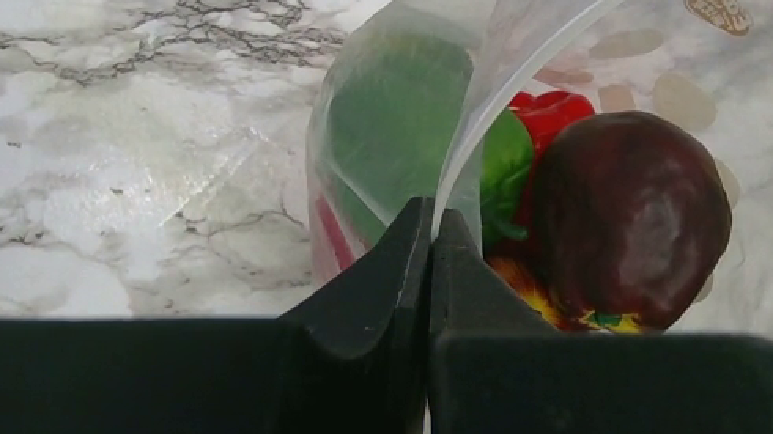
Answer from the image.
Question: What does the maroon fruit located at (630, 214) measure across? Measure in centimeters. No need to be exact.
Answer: 7 centimeters

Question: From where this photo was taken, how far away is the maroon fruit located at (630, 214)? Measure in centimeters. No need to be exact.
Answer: 21 centimeters

